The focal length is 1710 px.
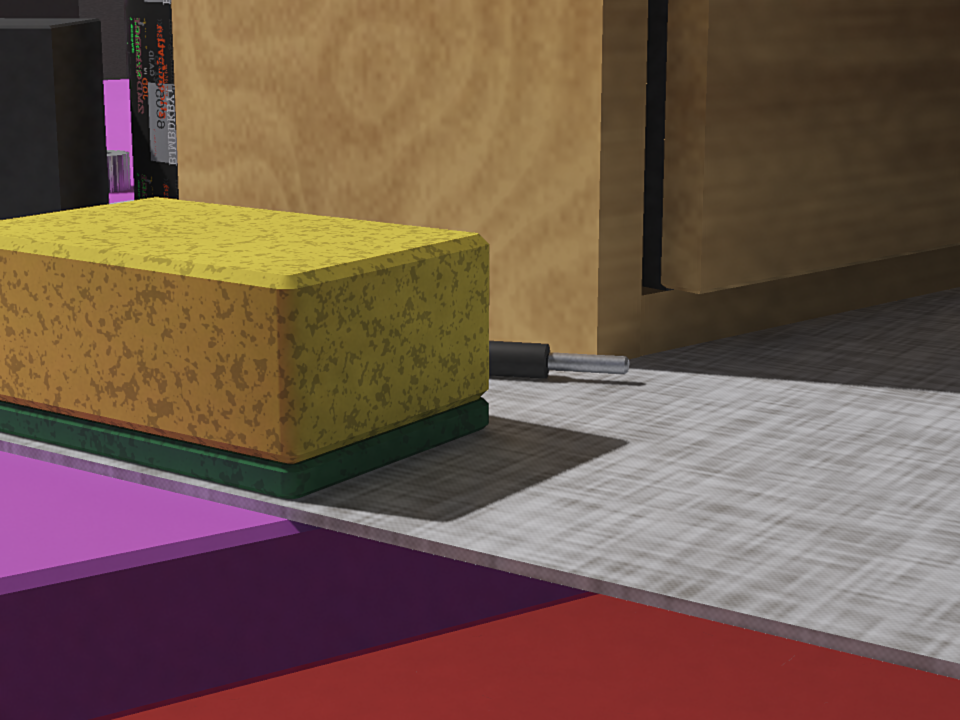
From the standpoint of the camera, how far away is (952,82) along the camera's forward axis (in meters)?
0.444

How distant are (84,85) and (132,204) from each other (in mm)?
227

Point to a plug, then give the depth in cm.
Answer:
[546, 361], 37.5 cm

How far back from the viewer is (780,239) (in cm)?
40.7

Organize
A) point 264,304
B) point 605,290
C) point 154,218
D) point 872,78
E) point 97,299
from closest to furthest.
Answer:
point 264,304
point 97,299
point 154,218
point 605,290
point 872,78

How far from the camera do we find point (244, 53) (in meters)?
0.474

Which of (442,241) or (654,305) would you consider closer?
(442,241)

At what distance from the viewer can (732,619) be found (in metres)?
0.243

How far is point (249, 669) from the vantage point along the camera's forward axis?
28.8cm

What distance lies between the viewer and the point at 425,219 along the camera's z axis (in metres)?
0.426

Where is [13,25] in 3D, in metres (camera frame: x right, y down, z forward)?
(-0.146, -0.104, 0.535)

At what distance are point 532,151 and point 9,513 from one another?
156mm

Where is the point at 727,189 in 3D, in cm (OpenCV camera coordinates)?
(5.6, -3.9, 39.1)

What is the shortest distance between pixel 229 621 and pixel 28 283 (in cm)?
8.0

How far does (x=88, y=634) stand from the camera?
27.0cm

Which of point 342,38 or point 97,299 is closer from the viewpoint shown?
point 97,299

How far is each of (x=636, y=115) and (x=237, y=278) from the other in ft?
0.419

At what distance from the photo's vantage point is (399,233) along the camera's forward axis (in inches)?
12.93
